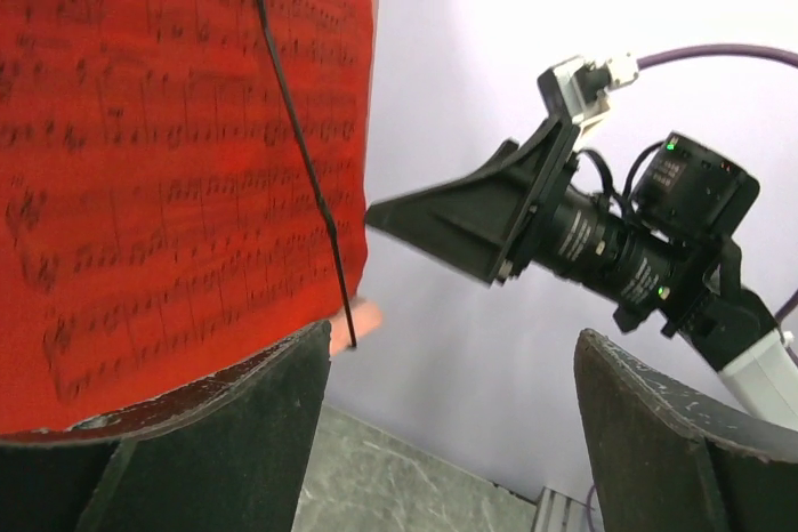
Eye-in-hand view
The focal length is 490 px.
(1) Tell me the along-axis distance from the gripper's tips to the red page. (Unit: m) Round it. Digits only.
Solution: 0.04
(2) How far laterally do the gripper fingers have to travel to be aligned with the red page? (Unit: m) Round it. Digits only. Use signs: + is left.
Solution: 0.12
